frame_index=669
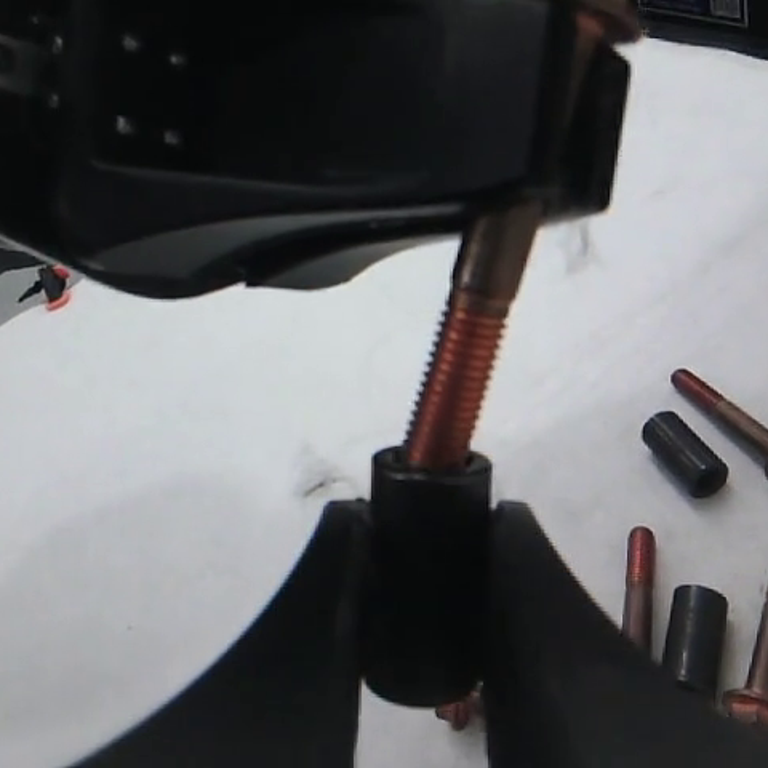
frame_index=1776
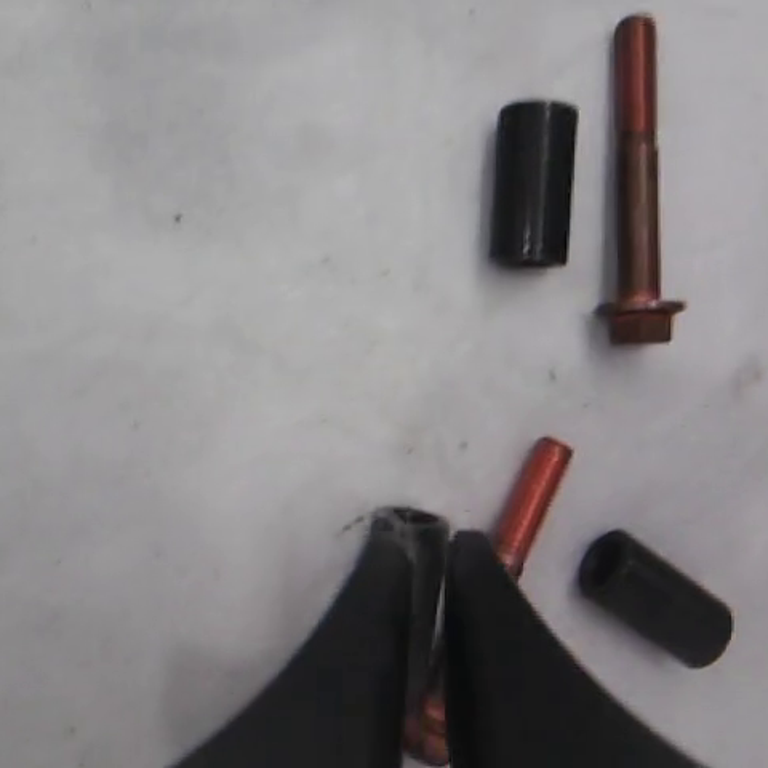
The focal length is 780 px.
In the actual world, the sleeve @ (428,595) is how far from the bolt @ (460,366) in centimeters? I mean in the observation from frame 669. About 3.1 cm.
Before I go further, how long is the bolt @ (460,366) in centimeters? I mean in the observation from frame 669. About 3.7 cm.
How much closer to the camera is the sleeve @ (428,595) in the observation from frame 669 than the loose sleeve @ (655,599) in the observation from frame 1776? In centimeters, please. 8.9 cm.
